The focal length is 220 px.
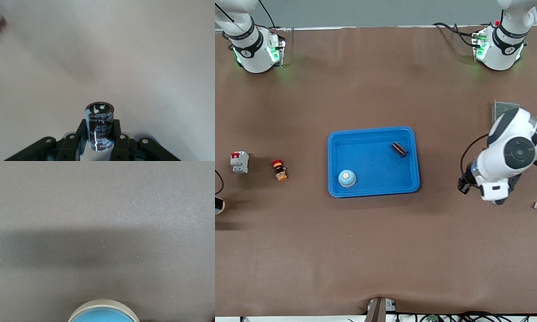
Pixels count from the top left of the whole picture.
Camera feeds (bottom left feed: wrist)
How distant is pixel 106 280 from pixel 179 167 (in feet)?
0.329

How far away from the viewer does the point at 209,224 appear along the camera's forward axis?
6.32 inches

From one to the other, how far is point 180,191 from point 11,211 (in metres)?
0.128

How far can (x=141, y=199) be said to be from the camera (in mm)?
163

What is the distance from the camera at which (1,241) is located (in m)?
0.171

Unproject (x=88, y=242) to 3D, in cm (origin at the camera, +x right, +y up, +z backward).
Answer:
(-1.4, -0.1, -16.7)

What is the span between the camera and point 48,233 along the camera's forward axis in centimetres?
16.9

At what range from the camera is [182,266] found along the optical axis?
163 mm

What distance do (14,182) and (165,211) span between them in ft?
0.378

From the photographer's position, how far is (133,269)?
166mm

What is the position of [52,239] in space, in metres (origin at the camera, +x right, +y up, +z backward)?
(-0.041, 0.002, -0.169)

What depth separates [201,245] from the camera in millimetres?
161

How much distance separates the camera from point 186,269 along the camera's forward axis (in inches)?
6.41

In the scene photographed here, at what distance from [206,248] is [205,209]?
0.030 m

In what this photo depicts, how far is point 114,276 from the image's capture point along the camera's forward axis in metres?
0.167

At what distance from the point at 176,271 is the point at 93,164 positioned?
0.333ft

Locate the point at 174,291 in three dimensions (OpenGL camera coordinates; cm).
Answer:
(5.3, -3.9, -16.4)

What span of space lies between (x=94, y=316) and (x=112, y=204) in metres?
0.083
